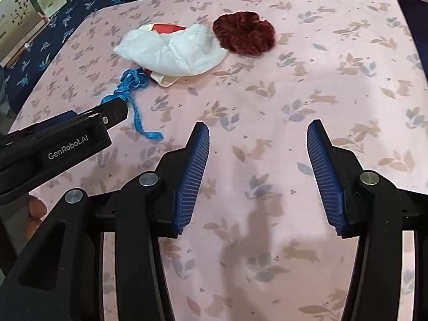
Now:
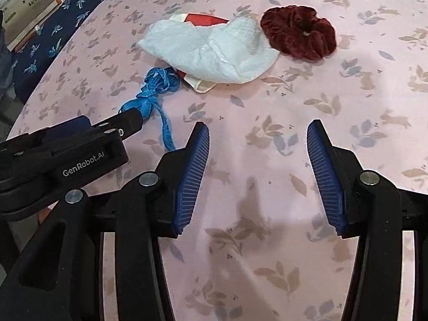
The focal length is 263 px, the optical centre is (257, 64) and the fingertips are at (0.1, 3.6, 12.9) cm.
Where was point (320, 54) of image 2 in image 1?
[259, 50]
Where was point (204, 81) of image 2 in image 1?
[166, 76]
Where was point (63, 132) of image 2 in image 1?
[50, 123]
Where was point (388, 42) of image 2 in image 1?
[323, 36]
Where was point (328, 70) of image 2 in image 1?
[267, 62]
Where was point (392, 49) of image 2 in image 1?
[325, 41]
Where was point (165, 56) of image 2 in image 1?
[134, 57]
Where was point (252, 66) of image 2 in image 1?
[204, 62]
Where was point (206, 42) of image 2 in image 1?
[166, 45]
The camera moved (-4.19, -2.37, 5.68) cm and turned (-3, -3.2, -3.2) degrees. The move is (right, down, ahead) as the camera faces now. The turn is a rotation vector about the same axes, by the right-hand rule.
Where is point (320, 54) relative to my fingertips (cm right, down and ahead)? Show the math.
Match in image 1: (259, 50)
Lens distortion: small
Corrected for the turn = (259, 50) rotated by (3, 3.2, 3.2) degrees = (275, 37)
Disparity in x = 275 - 320 = -45 px
Pixels from centre = 275 - 257 = 18 px
Depth = (focal length × move right - pixels from centre × move ahead) / disparity = (263 × (-4.19) - 18 × 5.68) / (-45) = (-1101.97 - 102.24) / (-45) = -1204.21 / (-45) = 26.8 cm
Right of the camera = (x - centre x) × depth / focal length = (320 - 257) × 26.8 / 263 = 6.4 cm
Down from the camera = (y - centre y) × depth / focal length = (54 - 64) × 26.8 / 263 = -1.0 cm
From the fingertips = (right, down, depth) - fingertips = (6.4, -1.0, 26.8) - (0.1, 3.6, 12.9) = (6.3, -4.6, 13.9) cm
Would closing now pinch that exact spot? no
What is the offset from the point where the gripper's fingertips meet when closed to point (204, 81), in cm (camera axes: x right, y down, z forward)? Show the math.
Match in image 1: (166, 76)
Lens distortion: too large to triangulate
Depth by eye ≈ 25.8 cm
Right of the camera ≈ -5.3 cm
Down from the camera ≈ 1.8 cm
From the fingertips = (right, down, depth) - fingertips = (-5.3, 1.8, 25.8) - (0.1, 3.6, 12.9) = (-5.4, -1.8, 12.9) cm
Would closing now pinch that exact spot? no
